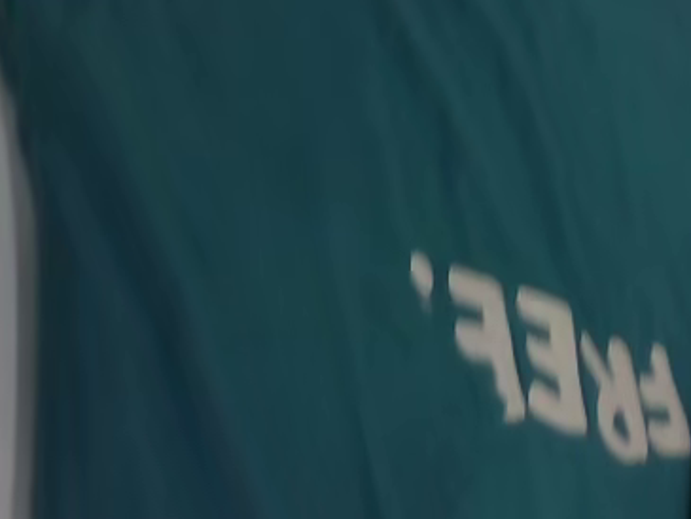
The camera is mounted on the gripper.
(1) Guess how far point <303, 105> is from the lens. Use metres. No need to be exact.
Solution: About 0.39 m.
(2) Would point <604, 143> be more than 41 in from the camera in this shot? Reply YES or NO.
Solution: NO.
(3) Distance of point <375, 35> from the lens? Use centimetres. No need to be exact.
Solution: About 44 cm.
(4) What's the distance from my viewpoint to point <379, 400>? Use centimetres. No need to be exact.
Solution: About 35 cm.
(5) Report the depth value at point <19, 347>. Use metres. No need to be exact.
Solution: About 0.27 m.
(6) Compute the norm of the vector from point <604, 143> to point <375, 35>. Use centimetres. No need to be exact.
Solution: About 16 cm.
